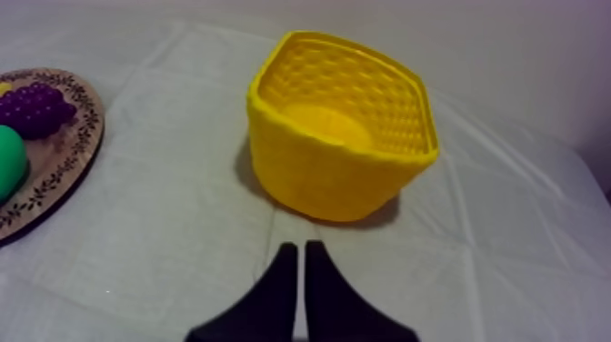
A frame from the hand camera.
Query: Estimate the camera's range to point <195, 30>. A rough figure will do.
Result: 0.56m
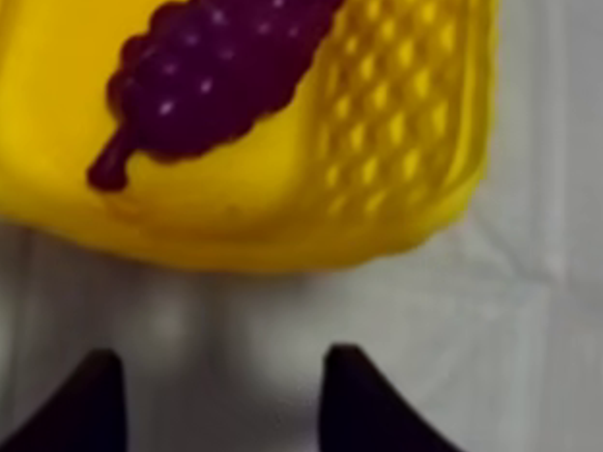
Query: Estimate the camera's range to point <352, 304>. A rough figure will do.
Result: 0.30m
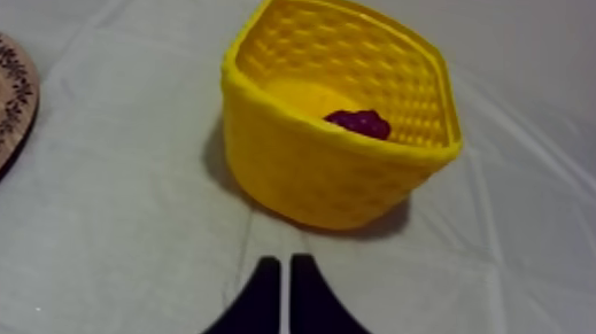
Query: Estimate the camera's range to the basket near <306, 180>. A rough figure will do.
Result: 0.30m
